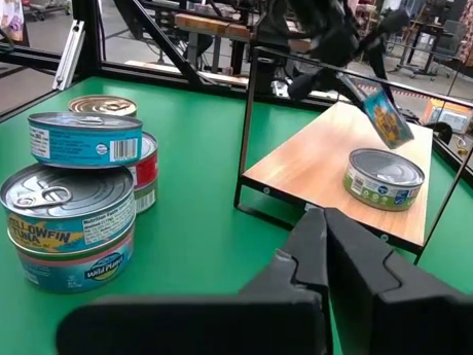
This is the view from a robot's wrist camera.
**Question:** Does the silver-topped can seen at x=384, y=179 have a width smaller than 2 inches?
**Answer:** No.

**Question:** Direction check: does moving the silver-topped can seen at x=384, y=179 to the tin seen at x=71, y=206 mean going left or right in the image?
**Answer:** left

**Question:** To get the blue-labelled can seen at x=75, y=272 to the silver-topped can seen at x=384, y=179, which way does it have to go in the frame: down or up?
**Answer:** up

